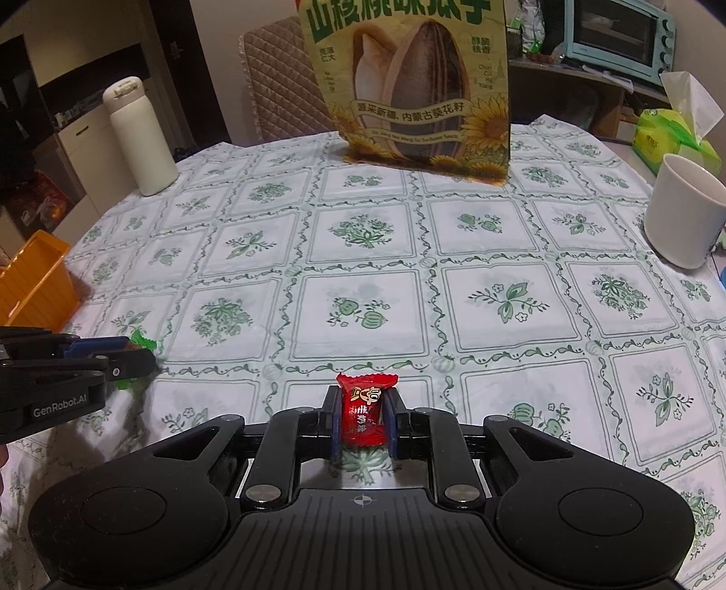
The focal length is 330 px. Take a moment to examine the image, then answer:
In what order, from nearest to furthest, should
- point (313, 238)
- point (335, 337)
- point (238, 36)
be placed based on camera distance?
point (335, 337)
point (313, 238)
point (238, 36)

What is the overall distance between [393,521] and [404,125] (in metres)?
0.33

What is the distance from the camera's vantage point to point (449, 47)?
0.696 feet

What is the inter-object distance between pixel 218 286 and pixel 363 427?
18.3cm

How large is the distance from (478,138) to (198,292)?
28.5 centimetres

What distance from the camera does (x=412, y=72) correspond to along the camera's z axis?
0.798ft

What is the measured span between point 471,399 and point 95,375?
0.20 metres

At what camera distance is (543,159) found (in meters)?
0.34

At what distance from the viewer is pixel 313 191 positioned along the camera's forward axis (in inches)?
12.83

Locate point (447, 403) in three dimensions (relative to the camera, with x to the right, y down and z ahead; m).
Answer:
(0.046, 0.048, 0.174)

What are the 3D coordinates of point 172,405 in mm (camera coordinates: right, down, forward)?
(-124, 60, 191)

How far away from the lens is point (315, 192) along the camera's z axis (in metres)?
0.32

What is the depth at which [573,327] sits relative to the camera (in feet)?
0.63

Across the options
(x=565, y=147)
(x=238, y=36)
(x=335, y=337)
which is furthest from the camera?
(x=238, y=36)

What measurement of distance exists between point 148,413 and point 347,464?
0.14 m

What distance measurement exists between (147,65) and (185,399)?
124.41 inches

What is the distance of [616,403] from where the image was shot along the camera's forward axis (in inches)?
6.05

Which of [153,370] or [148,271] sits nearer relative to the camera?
[153,370]

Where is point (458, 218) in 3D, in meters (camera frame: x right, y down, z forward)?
(0.081, -0.081, 0.272)

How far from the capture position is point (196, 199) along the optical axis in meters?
0.36

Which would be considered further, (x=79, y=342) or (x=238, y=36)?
(x=238, y=36)

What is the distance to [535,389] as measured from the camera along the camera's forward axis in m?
0.17
